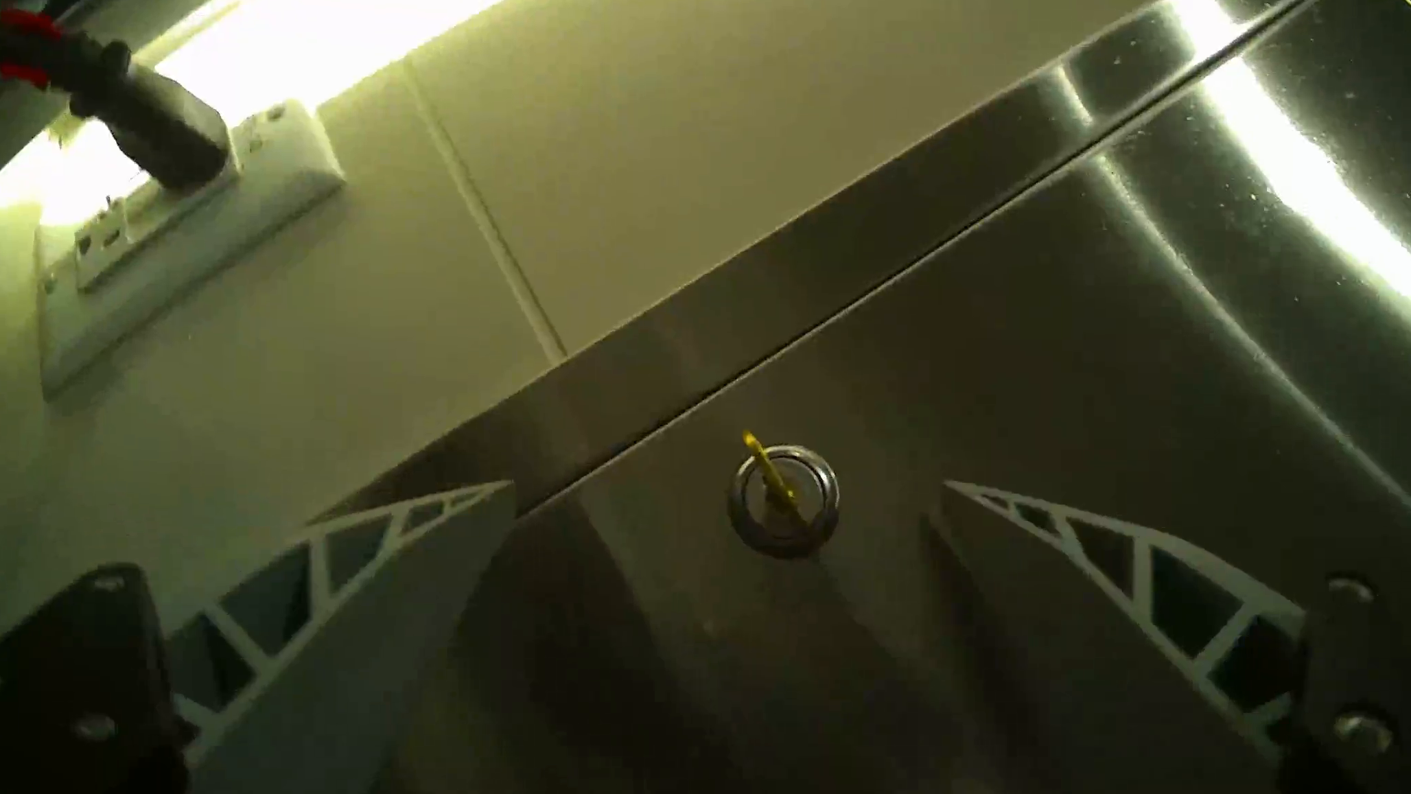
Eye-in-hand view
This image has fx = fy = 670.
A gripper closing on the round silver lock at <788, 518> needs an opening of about 0.022 meters.
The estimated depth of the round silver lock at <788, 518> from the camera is 0.133 meters.
